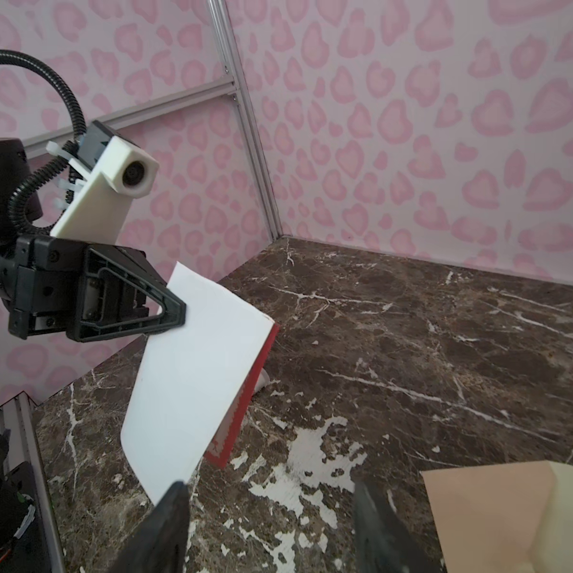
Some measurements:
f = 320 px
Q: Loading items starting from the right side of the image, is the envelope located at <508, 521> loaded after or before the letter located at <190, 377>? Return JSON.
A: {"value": "before"}
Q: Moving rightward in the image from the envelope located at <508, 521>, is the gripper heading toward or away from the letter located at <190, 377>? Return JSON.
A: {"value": "away from"}
